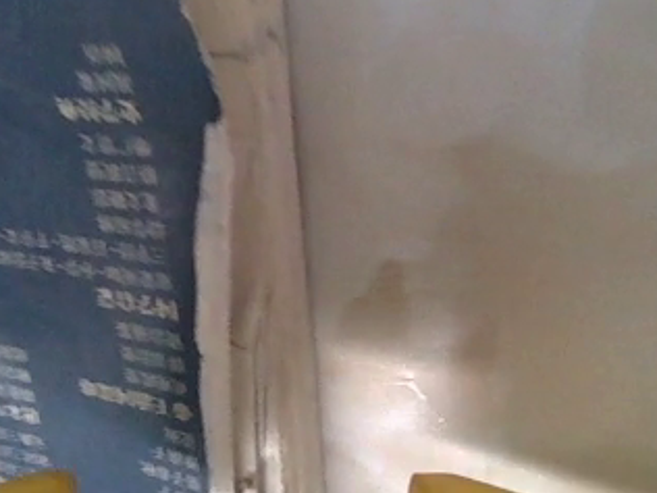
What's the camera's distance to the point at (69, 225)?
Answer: Seen from the camera, the point at (69, 225) lies at a depth of 97 mm.
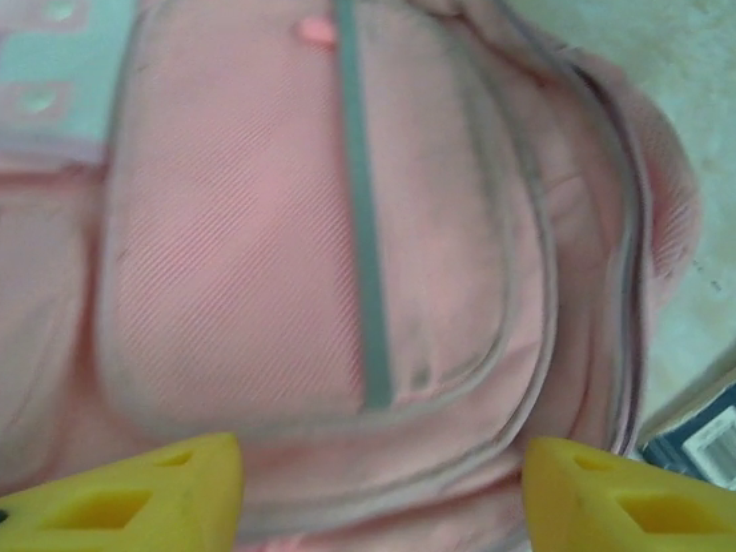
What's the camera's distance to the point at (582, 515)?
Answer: Seen from the camera, the point at (582, 515) lies at a depth of 69 mm.
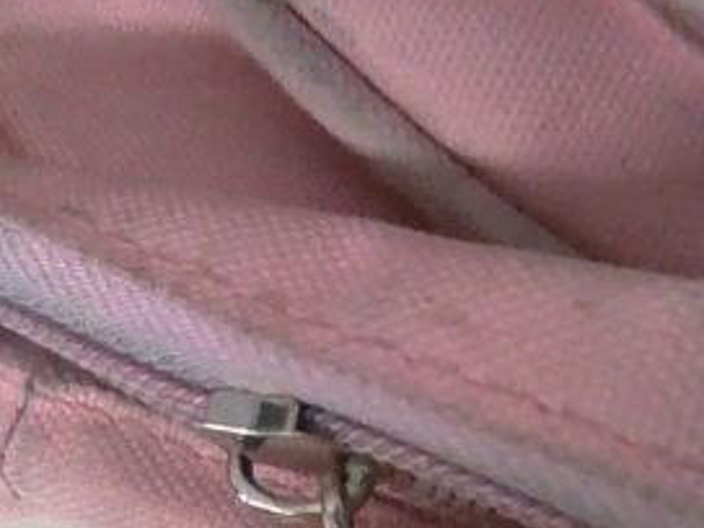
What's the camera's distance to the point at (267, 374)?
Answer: Seen from the camera, the point at (267, 374) lies at a depth of 77 mm.
